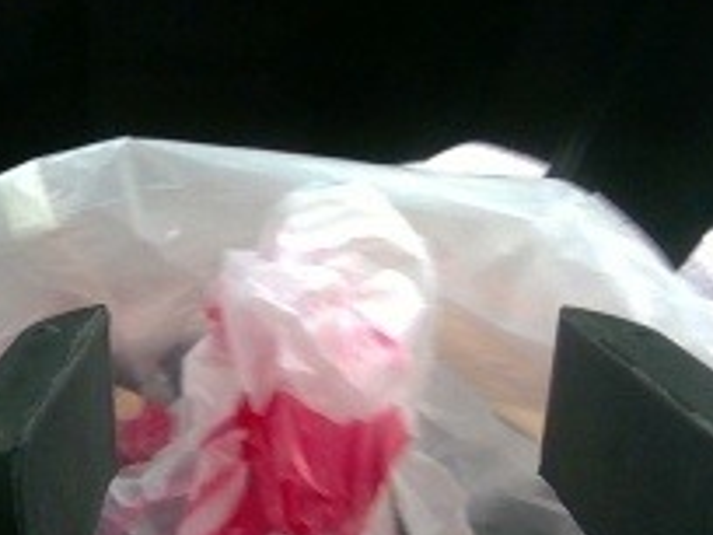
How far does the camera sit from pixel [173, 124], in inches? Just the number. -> 54.0
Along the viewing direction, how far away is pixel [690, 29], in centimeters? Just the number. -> 140.5
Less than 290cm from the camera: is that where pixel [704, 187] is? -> yes
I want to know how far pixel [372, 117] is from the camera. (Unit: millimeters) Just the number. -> 1498
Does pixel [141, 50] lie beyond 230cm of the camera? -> no
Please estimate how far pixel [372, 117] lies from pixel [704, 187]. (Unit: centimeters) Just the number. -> 61.4
